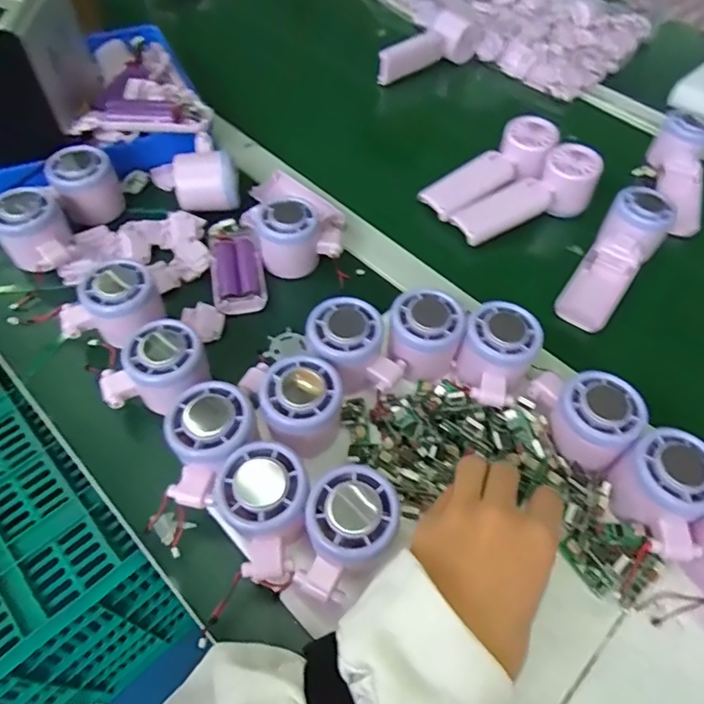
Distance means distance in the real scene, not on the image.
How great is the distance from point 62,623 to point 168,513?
1.293 ft

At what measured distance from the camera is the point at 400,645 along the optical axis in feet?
0.777

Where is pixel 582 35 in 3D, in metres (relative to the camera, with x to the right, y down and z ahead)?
(0.320, -0.438, 0.734)

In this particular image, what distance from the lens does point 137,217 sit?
1.713 feet

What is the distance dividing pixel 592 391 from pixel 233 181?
14.77 inches

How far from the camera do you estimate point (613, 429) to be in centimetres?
35.2

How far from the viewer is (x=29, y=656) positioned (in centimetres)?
63.2

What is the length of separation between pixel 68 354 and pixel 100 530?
1.127 ft

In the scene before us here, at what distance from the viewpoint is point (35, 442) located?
0.758 meters

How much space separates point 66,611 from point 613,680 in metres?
0.594

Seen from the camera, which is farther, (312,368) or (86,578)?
(86,578)

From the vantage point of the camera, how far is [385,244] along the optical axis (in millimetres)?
521

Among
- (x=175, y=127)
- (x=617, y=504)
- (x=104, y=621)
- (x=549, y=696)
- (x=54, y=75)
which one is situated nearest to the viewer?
(x=549, y=696)

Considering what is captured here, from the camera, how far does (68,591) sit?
2.136 feet

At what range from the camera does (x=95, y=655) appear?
75.7 cm

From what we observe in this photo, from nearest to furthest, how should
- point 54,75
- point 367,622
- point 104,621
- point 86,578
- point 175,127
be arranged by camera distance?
point 367,622 < point 54,75 < point 175,127 < point 86,578 < point 104,621

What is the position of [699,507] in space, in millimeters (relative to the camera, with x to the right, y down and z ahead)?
(214, 96, 326)

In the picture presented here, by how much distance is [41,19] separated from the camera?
0.466m

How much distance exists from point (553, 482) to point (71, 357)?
38.8 cm

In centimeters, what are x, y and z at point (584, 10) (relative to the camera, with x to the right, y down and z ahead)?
(33.3, -48.8, 75.8)

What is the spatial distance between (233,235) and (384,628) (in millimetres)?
376

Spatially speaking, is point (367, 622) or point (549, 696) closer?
point (367, 622)

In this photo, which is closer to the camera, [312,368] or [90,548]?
[312,368]
